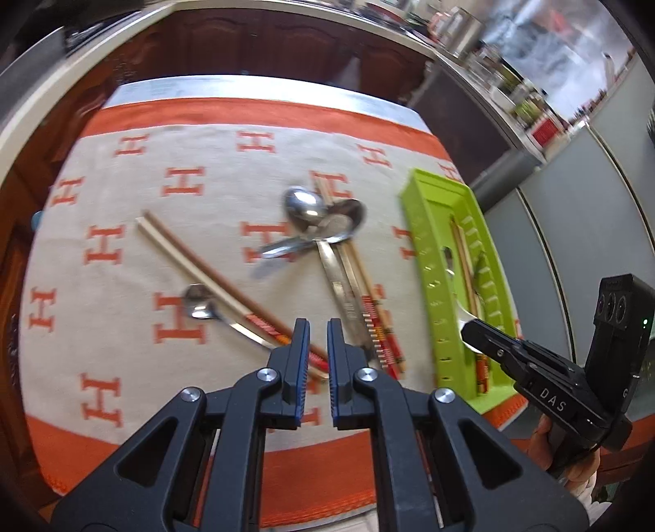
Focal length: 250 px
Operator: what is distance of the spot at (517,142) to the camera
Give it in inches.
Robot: 20.4 in from the camera.
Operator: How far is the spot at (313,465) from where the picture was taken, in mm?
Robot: It's 159 mm away.
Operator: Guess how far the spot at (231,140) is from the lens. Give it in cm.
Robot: The depth is 28.4 cm.
